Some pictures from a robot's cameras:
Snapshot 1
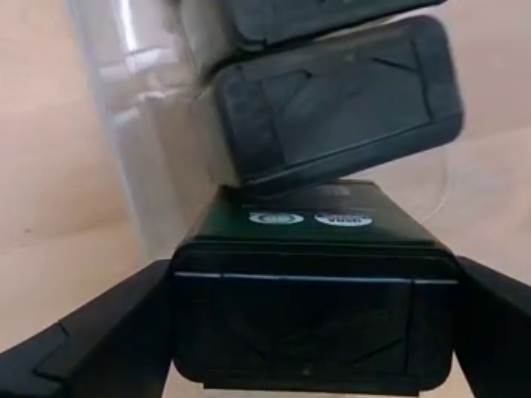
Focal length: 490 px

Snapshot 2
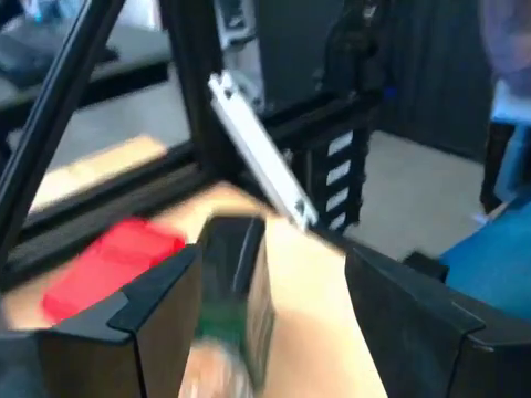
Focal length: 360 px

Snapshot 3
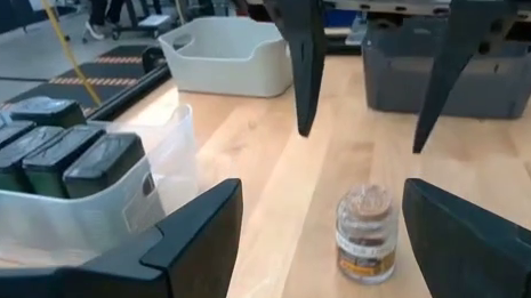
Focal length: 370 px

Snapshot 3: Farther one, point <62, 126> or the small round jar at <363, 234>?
point <62, 126>

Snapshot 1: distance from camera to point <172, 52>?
182 millimetres

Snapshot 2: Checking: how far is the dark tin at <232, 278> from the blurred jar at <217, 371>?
41 millimetres

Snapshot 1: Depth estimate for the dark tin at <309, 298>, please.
89 millimetres

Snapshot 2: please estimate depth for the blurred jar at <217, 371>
152 millimetres

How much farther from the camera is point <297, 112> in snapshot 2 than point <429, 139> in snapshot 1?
366 millimetres

